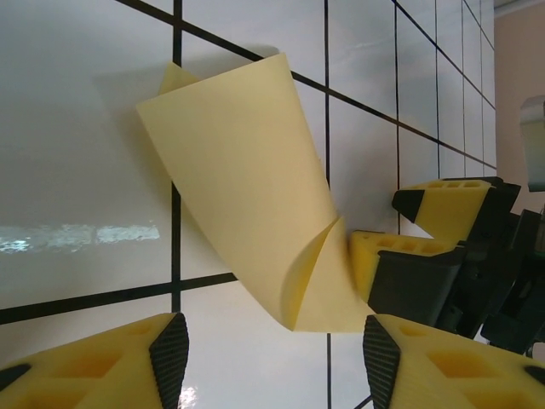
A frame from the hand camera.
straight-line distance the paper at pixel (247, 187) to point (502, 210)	17.2 cm
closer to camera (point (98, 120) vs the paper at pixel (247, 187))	point (98, 120)
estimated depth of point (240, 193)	14.6 cm
